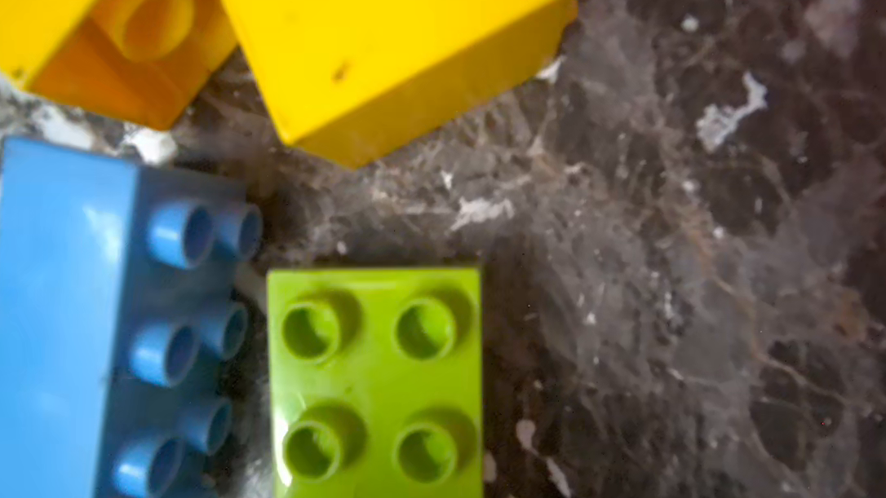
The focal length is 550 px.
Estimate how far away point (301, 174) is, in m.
0.10
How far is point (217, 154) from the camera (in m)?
0.10
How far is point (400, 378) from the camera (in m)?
0.08
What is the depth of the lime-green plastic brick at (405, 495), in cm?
8.3
